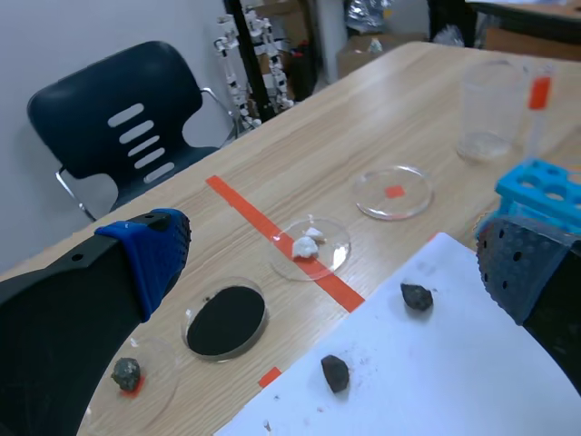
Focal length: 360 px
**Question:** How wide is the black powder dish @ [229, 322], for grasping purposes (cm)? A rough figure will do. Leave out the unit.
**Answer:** 8

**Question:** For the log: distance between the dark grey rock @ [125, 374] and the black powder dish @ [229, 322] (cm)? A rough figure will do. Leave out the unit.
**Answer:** 10

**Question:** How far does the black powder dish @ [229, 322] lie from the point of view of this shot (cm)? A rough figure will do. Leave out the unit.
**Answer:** 35

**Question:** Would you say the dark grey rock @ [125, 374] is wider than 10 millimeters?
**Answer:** Yes

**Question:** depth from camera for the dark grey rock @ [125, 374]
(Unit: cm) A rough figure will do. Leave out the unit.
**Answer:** 31

